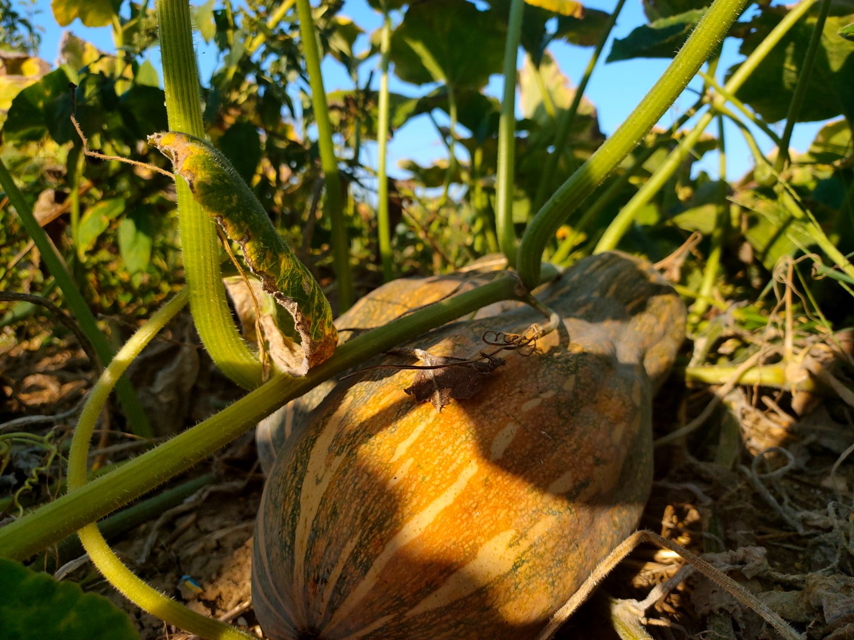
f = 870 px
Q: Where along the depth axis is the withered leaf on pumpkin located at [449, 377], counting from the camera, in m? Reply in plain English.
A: The distance from the camera to the withered leaf on pumpkin located at [449, 377] is 0.392 m.
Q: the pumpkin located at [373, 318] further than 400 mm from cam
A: yep
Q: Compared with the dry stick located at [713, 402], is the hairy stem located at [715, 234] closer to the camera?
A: nope
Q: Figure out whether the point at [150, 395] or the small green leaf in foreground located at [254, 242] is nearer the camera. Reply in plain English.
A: From the camera's viewpoint, the closer of the small green leaf in foreground located at [254, 242] and the point at [150, 395] is the small green leaf in foreground located at [254, 242].
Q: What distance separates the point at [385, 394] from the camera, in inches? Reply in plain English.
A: From the viewpoint of this photo, the point at [385, 394] is 15.9 in away.
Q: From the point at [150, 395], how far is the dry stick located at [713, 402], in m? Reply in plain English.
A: The segment joining the point at [150, 395] and the dry stick located at [713, 402] has a length of 0.351 m.
